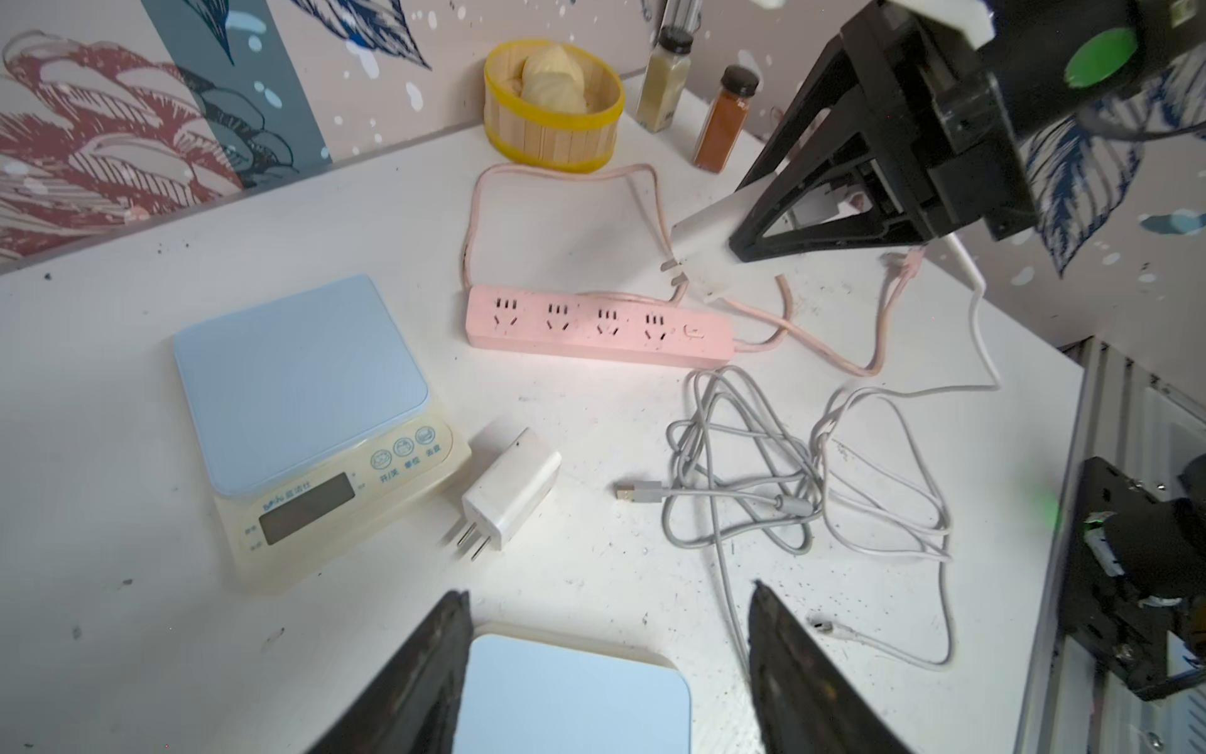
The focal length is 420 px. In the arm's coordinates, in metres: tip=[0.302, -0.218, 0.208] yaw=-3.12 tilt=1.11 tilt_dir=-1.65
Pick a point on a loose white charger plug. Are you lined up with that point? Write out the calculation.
Loose white charger plug: pixel (513, 489)
Going straight down, the gripper lands at: (540, 659)
Error right in the image: about -0.024 m
Error up in the image: about 0.077 m
Image right, in the arm's axes = (cos(yaw), sin(yaw)) = (cos(-3.12), sin(-3.12)) = (-1.000, -0.022)
Image up, in the arm's axes = (-sin(yaw), cos(yaw)) = (0.022, -1.000)
Move = error right * image right + error up * image up = -0.024 * (-1.000, -0.022) + 0.077 * (0.022, -1.000) = (0.026, -0.076) m
Goal = tip + move = (0.302, -0.218) + (0.026, -0.076) = (0.328, -0.294) m
Length of the move = sqrt(0.026^2 + (-0.076)^2) = 0.080 m
Lined up (within 0.02 m)? 0.080 >= 0.02, so no
